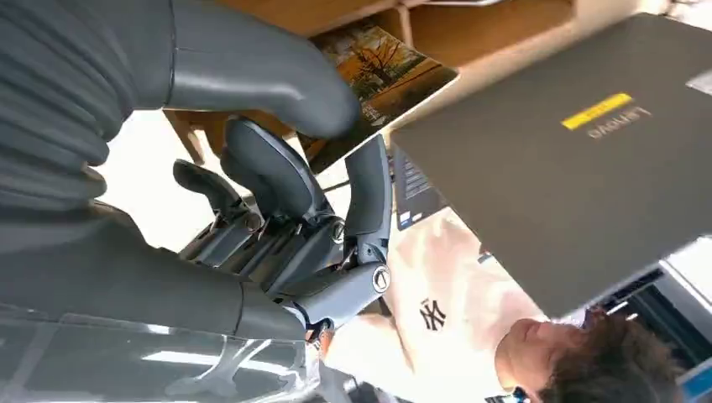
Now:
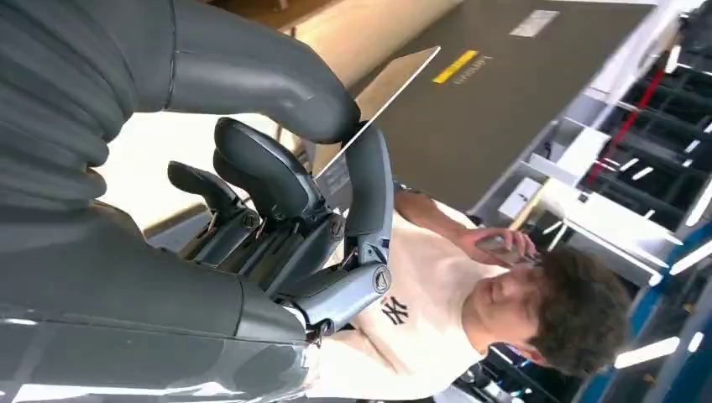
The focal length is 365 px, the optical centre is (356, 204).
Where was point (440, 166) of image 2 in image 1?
[536, 245]
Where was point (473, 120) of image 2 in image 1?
[596, 196]
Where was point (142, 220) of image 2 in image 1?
hidden
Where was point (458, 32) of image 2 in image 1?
[615, 62]
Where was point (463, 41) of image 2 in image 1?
[618, 77]
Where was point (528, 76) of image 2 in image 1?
[692, 156]
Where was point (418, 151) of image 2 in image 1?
[516, 215]
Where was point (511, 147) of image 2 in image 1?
[635, 253]
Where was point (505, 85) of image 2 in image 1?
[654, 158]
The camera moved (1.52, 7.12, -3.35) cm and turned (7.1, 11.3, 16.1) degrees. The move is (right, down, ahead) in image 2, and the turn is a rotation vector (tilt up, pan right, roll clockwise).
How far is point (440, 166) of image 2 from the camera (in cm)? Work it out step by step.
Match in image 1: (536, 245)
Lens distortion: small
Without the rotation = (536, 245) rotated by (-7.1, -11.3, -16.1) degrees = (466, 247)
Shift in y = 247 - 166 = 81 px
Pixels from centre = 247 - 204 = 43 px
Depth = (focal length * move down - pixels from centre * move ahead) / shift = (365 * 7.12 - 43 * (-3.35)) / 81 = (2598.8 - (-144.05)) / 81 = 2742.85 / 81 = 33.9 cm
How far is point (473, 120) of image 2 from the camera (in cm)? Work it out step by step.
Match in image 1: (596, 196)
Lens distortion: small
Without the rotation = (596, 196) rotated by (-7.1, -11.3, -16.1) degrees = (499, 189)
Shift in y = 189 - 120 = 69 px
Pixels from centre = 189 - 204 = -15 px
Depth = (focal length * move down - pixels from centre * move ahead) / shift = (365 * 7.12 - (-15) * (-3.35)) / 69 = (2598.8 - 50.25) / 69 = 2548.55 / 69 = 36.9 cm
